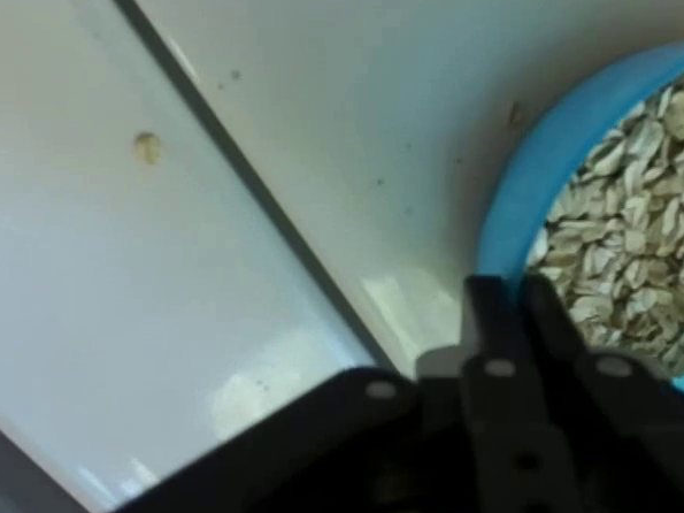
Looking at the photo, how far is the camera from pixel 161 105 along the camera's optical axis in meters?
0.184

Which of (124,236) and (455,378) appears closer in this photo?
(455,378)

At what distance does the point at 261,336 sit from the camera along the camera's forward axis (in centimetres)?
21.3

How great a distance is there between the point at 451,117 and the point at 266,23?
4.9cm

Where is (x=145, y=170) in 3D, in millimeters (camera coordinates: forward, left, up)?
(189, 44, 19)

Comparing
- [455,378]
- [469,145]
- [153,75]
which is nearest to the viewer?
[455,378]

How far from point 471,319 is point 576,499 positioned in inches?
2.54

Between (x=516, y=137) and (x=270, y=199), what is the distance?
6.2 cm

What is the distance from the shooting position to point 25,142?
180mm

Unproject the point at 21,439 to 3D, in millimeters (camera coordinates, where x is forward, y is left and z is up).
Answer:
(207, 78, -45)

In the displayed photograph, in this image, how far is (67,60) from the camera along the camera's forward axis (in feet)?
0.576

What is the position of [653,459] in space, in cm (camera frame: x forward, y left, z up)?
(9.8, -3.6, -2.4)

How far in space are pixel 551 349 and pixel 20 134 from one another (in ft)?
0.387

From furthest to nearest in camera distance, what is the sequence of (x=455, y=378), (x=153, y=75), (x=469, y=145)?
(x=469, y=145), (x=153, y=75), (x=455, y=378)

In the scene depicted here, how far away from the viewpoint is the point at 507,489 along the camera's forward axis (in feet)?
0.304

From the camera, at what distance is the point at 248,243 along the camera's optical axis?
20.3 centimetres

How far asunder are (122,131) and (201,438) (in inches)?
3.31

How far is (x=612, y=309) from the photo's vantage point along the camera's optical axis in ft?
0.679

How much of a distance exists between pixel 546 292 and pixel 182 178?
0.086m

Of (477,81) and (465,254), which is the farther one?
(465,254)

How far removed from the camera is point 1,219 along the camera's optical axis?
0.185 meters

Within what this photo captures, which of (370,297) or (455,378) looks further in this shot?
(370,297)

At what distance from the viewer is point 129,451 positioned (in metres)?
0.217
